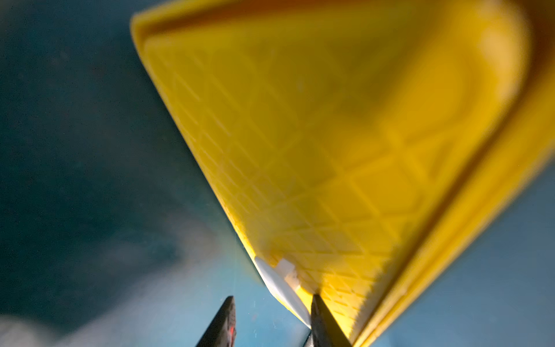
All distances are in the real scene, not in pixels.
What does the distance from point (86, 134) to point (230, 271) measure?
0.10 metres

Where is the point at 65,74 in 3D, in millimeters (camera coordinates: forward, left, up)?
(45, 49, 24)

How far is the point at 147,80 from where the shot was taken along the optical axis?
0.190ft

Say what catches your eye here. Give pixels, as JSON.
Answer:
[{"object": "white handle", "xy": [277, 282]}]

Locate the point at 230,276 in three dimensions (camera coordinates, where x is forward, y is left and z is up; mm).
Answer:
(119, 27, -53)

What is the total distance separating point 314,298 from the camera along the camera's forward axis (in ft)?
0.29

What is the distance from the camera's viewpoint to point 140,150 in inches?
2.42

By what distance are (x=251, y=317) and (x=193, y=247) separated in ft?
0.34

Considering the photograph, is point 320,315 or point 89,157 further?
point 320,315

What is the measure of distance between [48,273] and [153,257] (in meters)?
0.03

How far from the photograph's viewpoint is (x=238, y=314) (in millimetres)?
140

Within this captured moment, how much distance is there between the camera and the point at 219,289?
116mm

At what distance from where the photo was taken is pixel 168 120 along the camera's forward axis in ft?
0.21

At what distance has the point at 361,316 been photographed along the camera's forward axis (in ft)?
0.27

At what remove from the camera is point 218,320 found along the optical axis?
75mm

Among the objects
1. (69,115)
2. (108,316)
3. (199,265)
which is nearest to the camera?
(69,115)

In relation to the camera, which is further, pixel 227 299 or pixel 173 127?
pixel 227 299

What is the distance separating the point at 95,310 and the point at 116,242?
24 mm
